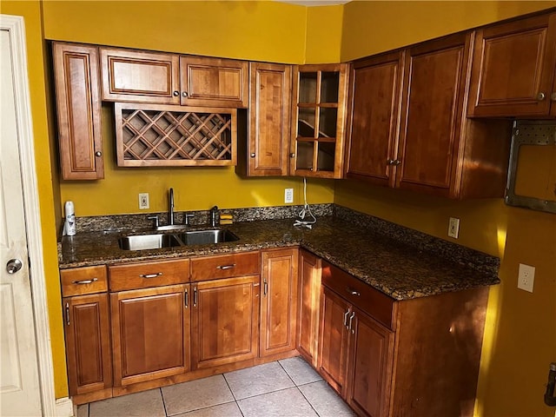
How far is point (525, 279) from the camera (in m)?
1.882
